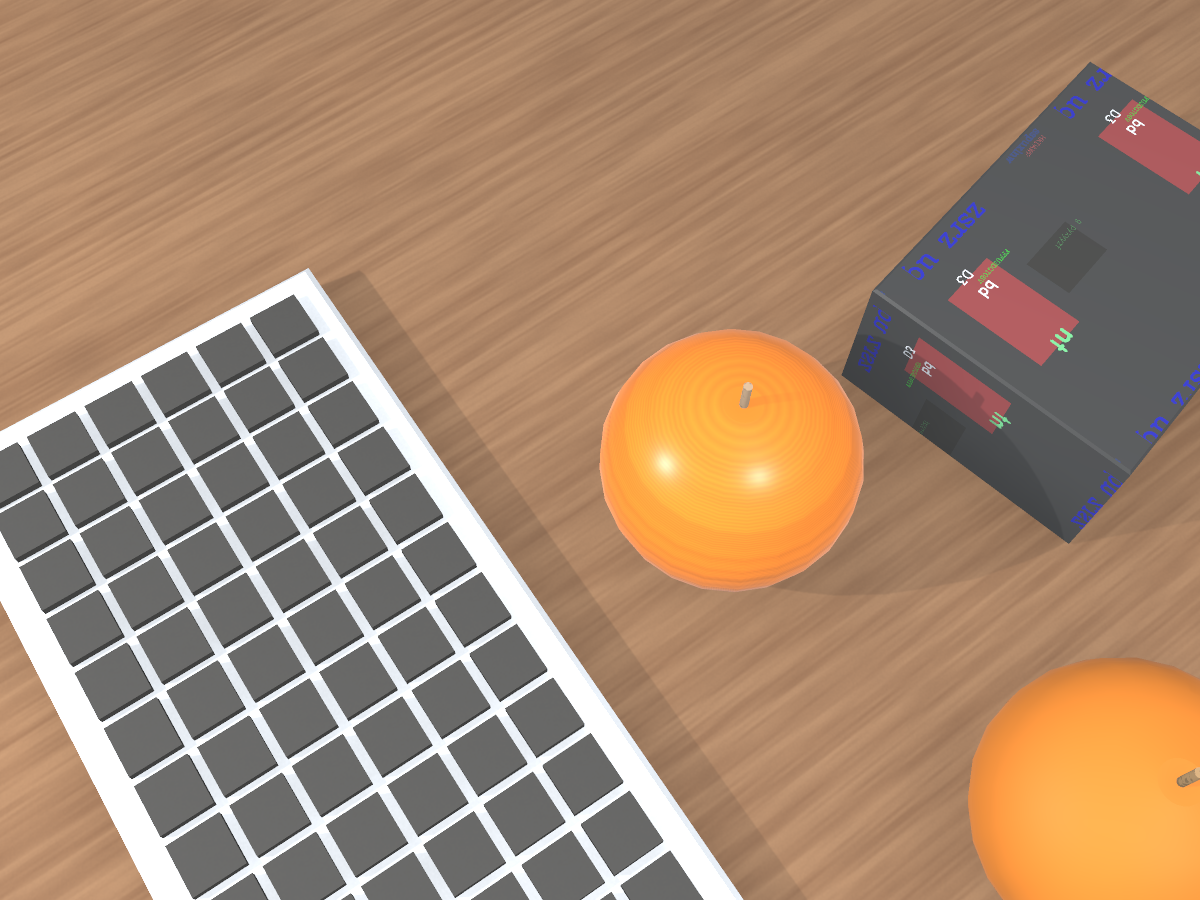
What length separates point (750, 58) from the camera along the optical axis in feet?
1.63

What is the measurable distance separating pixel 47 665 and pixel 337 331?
13.2cm

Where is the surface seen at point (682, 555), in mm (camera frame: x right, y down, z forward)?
(22, 29, 365)

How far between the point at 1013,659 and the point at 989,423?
71mm

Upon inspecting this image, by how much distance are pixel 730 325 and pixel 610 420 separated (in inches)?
3.43

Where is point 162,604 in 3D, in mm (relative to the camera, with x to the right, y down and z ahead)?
(-126, 44, 385)

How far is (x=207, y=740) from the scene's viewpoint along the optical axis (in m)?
0.37

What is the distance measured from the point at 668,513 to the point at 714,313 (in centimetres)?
11.2

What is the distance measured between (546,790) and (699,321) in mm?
166

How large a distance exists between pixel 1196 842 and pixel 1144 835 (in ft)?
0.04

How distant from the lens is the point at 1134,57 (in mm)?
499

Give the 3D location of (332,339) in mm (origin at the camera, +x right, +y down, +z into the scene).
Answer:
(-85, -35, 427)

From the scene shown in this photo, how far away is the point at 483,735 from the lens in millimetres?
370

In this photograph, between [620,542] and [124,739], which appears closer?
[124,739]

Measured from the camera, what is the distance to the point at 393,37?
499mm

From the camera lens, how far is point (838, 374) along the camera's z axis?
1.442 ft

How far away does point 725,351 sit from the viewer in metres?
0.37

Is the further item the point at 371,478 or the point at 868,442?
the point at 868,442

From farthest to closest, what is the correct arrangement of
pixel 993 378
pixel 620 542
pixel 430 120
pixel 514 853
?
pixel 430 120 → pixel 620 542 → pixel 993 378 → pixel 514 853

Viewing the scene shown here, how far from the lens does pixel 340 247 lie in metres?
0.46

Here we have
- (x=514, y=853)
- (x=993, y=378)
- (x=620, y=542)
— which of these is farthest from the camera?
(x=620, y=542)

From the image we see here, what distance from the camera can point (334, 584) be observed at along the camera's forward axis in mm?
391
